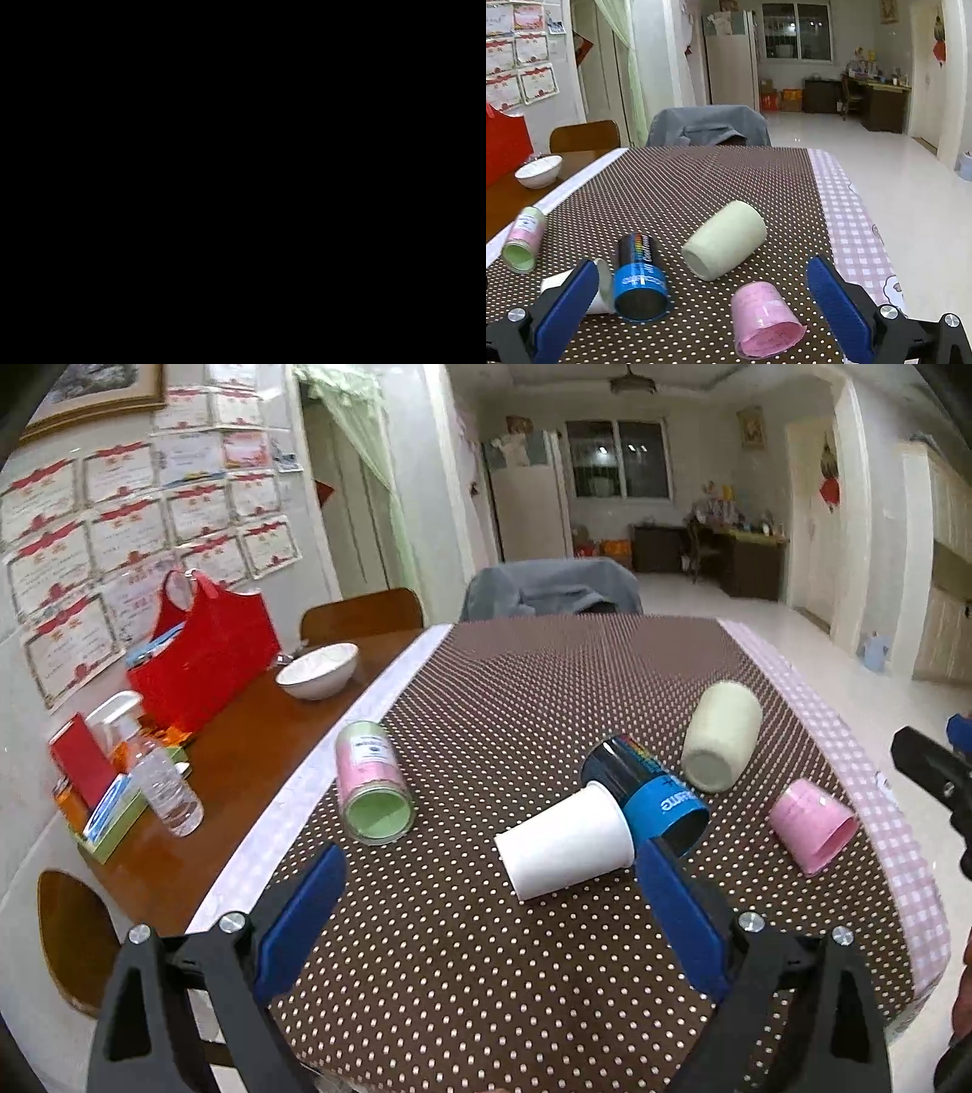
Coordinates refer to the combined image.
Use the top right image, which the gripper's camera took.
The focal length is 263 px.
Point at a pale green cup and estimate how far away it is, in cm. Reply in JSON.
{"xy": [722, 246], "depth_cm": 31.5}
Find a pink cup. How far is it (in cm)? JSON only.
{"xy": [763, 318], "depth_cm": 21.5}
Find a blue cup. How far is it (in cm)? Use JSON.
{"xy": [640, 279], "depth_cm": 26.8}
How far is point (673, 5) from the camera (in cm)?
204.8
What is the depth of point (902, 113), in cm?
291.5
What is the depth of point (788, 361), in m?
0.215
